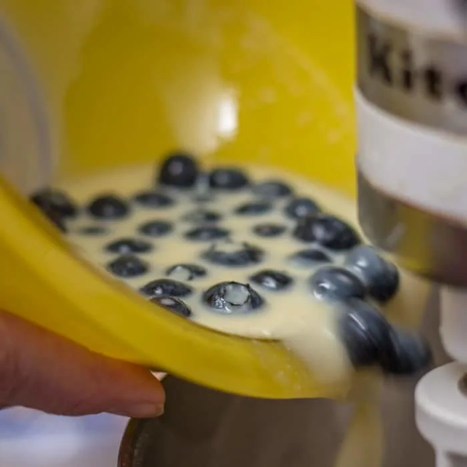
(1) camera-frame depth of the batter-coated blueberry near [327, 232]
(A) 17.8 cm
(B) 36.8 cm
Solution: (B)
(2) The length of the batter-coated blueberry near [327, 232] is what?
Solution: 1.7 cm.
